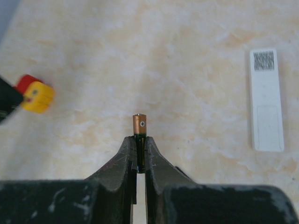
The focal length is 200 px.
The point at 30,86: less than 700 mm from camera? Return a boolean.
true
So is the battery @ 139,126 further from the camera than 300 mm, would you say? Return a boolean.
false
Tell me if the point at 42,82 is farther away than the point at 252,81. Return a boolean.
true
